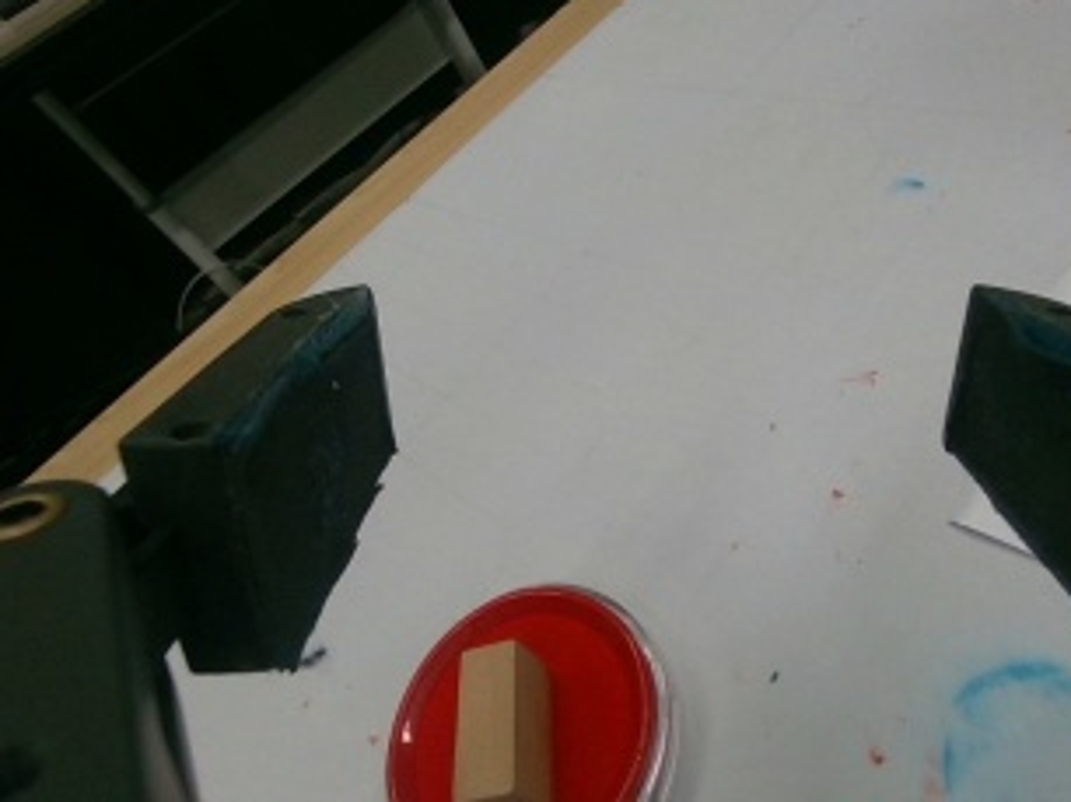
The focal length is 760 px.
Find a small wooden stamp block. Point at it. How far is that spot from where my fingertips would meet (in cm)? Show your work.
Where the fingertips would meet: pixel (664, 349), depth ~ 10.8 cm
Small wooden stamp block: pixel (502, 726), depth ~ 17.3 cm
Ahead = object depth - fingertip depth = 17.3 - 10.8 = 6.5 cm
Right of the fingertips ~ -3.4 cm
Down from the fingertips ~ 8.3 cm
Straight-line distance = sqrt(ahead**2 + right**2 + down**2) = sqrt(6.5**2 + (-3.4)**2 + 8.3**2) = 11.1 cm
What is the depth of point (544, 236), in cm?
36.2
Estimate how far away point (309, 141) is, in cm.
160.1
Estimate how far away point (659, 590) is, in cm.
22.5
